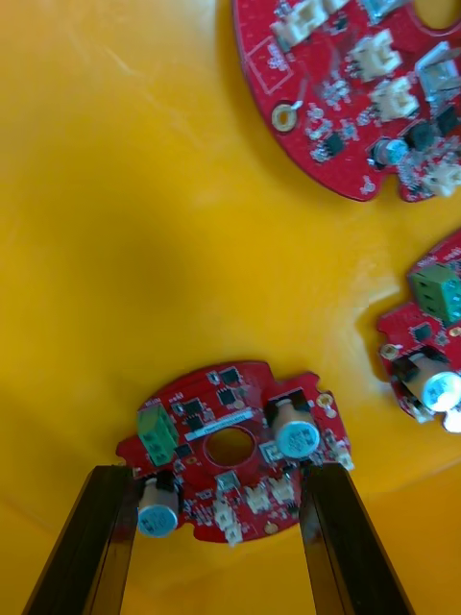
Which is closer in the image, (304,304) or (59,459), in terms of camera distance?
(304,304)

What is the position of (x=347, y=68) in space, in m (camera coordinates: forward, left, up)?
(0.090, -0.030, 0.055)

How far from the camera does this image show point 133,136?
0.103 meters

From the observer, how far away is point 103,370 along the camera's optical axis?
0.137m

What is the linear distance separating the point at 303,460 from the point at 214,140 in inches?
5.00

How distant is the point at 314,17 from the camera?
0.083m

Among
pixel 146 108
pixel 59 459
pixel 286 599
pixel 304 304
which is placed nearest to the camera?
pixel 146 108

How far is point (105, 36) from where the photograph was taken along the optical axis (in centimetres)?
9.2

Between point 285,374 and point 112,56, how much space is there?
0.386ft

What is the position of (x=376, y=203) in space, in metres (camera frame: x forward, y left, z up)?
(0.120, -0.050, 0.030)

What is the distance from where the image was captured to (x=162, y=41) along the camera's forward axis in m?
0.094

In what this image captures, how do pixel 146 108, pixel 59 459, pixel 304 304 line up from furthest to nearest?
pixel 59 459
pixel 304 304
pixel 146 108

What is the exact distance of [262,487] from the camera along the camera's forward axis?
15.7 centimetres

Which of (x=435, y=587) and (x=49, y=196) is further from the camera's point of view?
(x=435, y=587)

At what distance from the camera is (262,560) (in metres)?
0.199

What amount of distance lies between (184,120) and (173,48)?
0.017m

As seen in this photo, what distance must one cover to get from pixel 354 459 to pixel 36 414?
0.463 feet

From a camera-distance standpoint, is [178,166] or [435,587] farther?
[435,587]

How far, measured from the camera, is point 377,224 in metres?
0.123

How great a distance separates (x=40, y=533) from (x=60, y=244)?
140 mm

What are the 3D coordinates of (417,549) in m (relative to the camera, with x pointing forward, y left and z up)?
(0.171, -0.090, -0.115)

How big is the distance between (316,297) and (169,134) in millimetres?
72

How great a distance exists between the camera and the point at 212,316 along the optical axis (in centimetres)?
13.2
